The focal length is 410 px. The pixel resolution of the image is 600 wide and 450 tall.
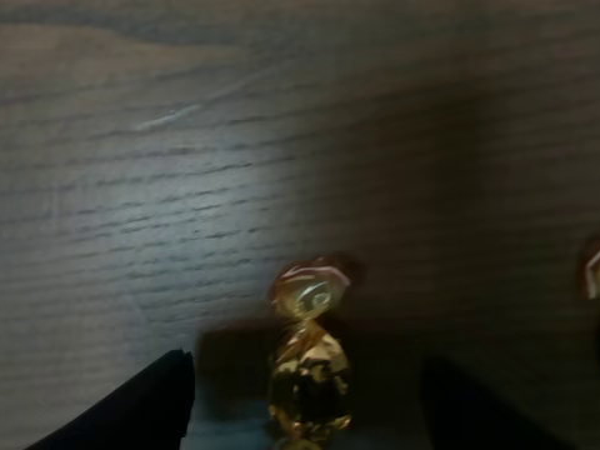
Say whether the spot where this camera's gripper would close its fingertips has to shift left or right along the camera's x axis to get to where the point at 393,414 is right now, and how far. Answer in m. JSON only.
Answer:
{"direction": "right", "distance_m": 0.020}

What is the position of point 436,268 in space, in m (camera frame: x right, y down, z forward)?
(0.033, 0.011, 0.098)

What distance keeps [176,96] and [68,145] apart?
29 millimetres

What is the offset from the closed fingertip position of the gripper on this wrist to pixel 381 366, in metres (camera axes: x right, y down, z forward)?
(0.017, 0.004, 0.002)

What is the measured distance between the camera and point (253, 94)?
0.098 metres

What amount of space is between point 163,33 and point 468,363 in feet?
0.357

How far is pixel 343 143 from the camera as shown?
3.84 inches

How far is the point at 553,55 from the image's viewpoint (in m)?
0.094

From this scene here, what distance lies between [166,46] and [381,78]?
0.169 feet

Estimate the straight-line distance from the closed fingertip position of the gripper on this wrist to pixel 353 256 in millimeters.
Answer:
26

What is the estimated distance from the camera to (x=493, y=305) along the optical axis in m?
0.098

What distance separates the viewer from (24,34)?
0.100 meters

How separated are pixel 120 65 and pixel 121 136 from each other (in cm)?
1.7

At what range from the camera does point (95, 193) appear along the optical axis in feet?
0.333

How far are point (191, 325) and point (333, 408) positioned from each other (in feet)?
0.131

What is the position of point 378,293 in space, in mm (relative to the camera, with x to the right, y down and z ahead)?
(19, 17, 100)

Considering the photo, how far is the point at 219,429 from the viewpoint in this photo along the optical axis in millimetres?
104

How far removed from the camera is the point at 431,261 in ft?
0.323

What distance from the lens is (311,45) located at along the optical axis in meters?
0.096

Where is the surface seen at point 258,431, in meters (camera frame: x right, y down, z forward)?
(-0.006, 0.032, 0.063)
